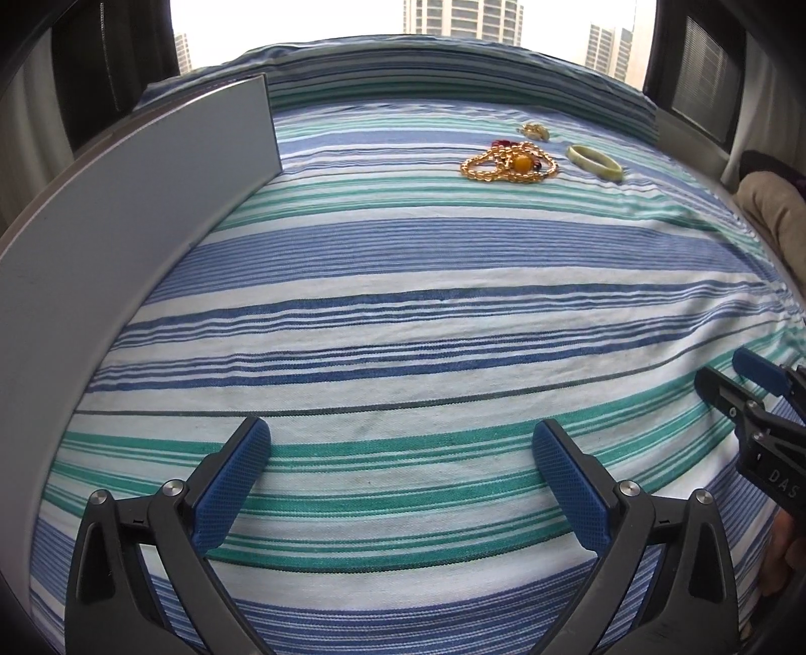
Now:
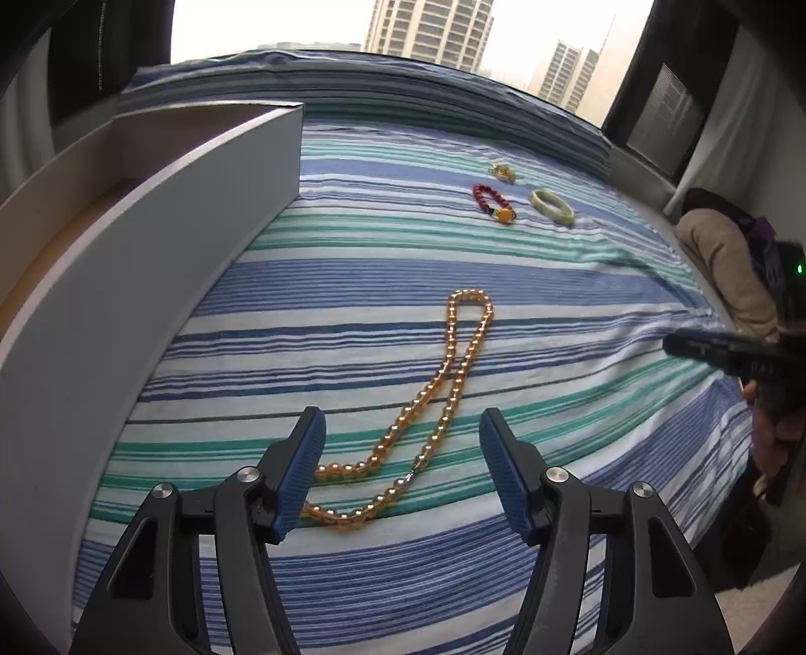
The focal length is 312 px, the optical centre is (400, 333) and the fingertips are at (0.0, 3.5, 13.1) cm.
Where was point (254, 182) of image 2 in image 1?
[210, 159]
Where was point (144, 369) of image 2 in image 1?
[89, 360]
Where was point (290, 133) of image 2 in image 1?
[255, 102]
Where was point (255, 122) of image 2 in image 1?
[209, 93]
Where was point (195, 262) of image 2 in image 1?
[140, 248]
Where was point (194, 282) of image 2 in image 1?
[141, 269]
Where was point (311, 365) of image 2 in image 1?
[234, 353]
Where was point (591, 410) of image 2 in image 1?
[657, 423]
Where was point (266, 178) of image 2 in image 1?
[228, 154]
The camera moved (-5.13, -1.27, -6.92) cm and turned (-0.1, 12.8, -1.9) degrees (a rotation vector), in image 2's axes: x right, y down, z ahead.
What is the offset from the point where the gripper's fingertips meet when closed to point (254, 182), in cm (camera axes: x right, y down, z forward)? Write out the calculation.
Same point in image 1: (210, 159)
Lens distortion: too large to triangulate
Depth by eye ≈ 19.6 cm
Right of the camera ≈ -11.0 cm
Down from the camera ≈ -11.4 cm
Offset = (right, down, depth) − fingertips = (-11.0, -11.4, 19.6) − (0.0, 3.5, 13.1) = (-11.0, -14.9, 6.5) cm
Would the fingertips close on that exact spot? no
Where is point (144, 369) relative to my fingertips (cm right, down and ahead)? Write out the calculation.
Same point in image 1: (89, 360)
Lens distortion: too large to triangulate
Depth by eye ≈ 13.9 cm
Right of the camera ≈ -15.3 cm
Down from the camera ≈ 2.1 cm
Offset = (right, down, depth) − fingertips = (-15.3, 2.1, 13.9) − (0.0, 3.5, 13.1) = (-15.3, -1.4, 0.8) cm
Would the fingertips close on that exact spot? no
